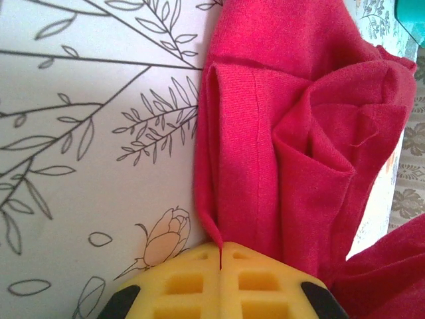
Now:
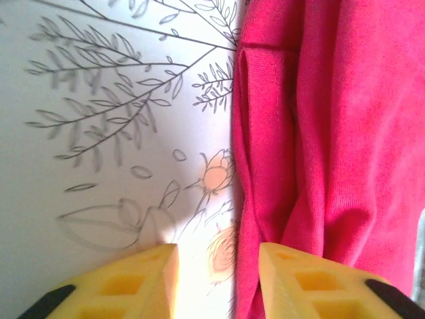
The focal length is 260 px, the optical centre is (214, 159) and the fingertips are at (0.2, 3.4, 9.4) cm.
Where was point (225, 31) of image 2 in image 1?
[163, 40]
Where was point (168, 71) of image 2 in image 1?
[64, 118]
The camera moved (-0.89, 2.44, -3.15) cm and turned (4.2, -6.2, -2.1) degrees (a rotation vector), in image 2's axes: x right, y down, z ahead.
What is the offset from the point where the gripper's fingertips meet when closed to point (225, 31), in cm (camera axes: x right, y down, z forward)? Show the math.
Match in image 1: (163, 40)
Lens distortion: small
Corrected for the turn = (163, 40) rotated by (-4.2, 6.2, 2.1) degrees = (197, 63)
Shift in y = 63 - 31 = 32 px
Pixels from centre = 63 - 159 = -96 px
Depth = (focal length * move down - pixels from centre * move ahead) / shift = (260 * 2.44 - (-96) * (-3.15)) / 32 = (634.4 - 302.4) / 32 = 332 / 32 = 10.4 cm
Right of the camera = (x - centre x) * depth / focal length = (225 - 214) * 10.4 / 260 = 0.4 cm
Down from the camera = (y - centre y) * depth / focal length = (31 - 159) * 10.4 / 260 = -5.1 cm
Offset = (right, down, depth) - fingertips = (0.4, -5.1, 10.4) - (0.2, 3.4, 9.4) = (0.2, -8.5, 1.0) cm
Would the fingertips close on that exact spot? no
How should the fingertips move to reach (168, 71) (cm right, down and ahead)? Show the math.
Match in image 1: (64, 118)
Lens distortion: small
Corrected for the turn = (64, 118) rotated by (-4.2, 6.2, 2.1) degrees = (102, 134)
Shift in x = 102 - 168 = -66 px
Pixels from centre = 102 - 214 = -112 px
Depth = (focal length * move right - pixels from centre * move ahead) / shift = (260 * (-0.89) - (-112) * (-3.15)) / (-66) = (-231.4 - 352.8) / (-66) = -584.2 / (-66) = 8.9 cm
Right of the camera = (x - centre x) * depth / focal length = (168 - 214) * 8.9 / 260 = -1.6 cm
Down from the camera = (y - centre y) * depth / focal length = (71 - 159) * 8.9 / 260 = -3.0 cm
Offset = (right, down, depth) - fingertips = (-1.6, -3.0, 8.9) - (0.2, 3.4, 9.4) = (-1.8, -6.4, -0.5) cm
Would the fingertips close on that exact spot? no
